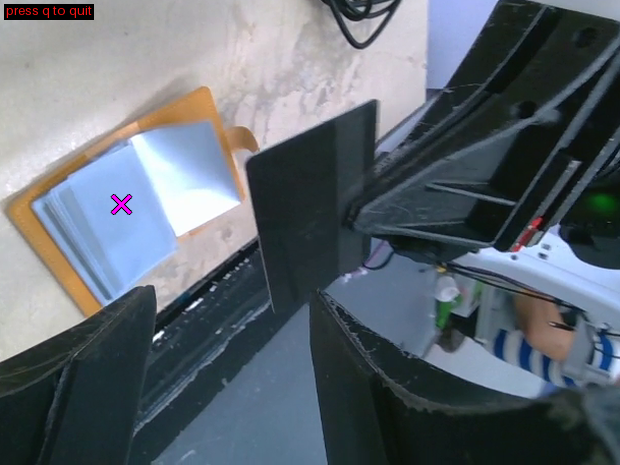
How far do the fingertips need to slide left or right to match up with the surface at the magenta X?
8.2 cm left
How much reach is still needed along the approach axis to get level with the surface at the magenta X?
12.9 cm
